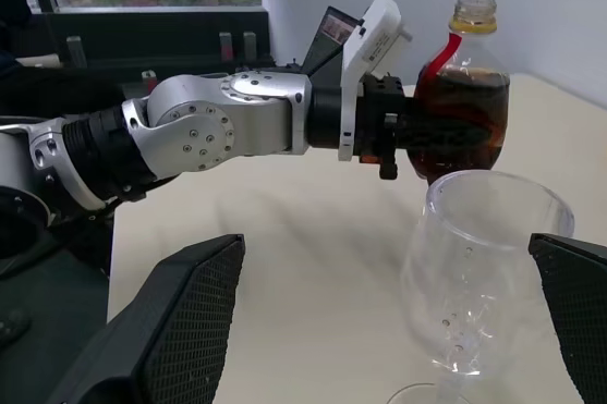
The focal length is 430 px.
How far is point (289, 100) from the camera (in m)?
0.308
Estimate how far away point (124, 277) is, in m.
0.347
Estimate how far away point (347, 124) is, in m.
0.314
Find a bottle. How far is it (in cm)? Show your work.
Location: (463, 82)
Opposite edges: (416, 86), (508, 95)
Size in pixels = sqrt((508 - 416)^2 + (95 - 86)^2) = 92 px
True size: about 6.6 cm
Distance from the camera = focal length * true size / size in pixels = 430 * 6.6 / 92 = 30.8 cm
